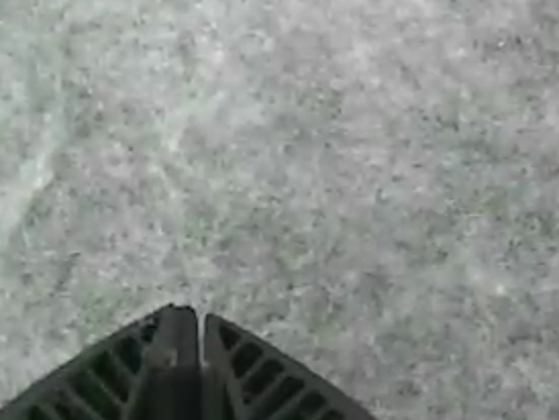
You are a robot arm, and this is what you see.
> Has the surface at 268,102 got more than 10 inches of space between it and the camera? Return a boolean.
False
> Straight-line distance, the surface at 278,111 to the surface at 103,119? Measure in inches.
1.1 inches.
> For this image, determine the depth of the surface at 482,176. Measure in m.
0.154 meters.
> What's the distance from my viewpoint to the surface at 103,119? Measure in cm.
14.9 centimeters.
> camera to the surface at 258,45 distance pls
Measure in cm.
15.4 centimeters.
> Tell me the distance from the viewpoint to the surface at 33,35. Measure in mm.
151 millimeters.
